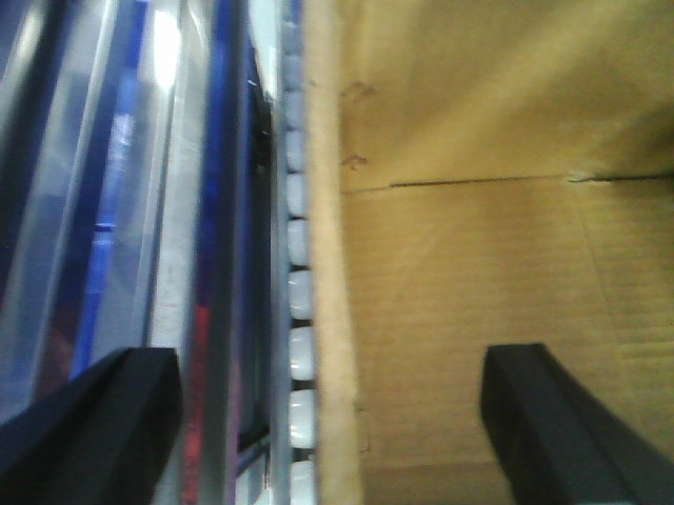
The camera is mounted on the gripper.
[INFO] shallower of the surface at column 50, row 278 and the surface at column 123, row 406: The surface at column 123, row 406
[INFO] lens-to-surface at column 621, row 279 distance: 12.8 inches
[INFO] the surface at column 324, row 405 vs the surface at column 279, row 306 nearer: The surface at column 324, row 405
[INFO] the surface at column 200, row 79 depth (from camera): 15.0 inches
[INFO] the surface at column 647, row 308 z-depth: 12.5 inches
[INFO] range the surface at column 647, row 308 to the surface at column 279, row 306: 8.7 inches
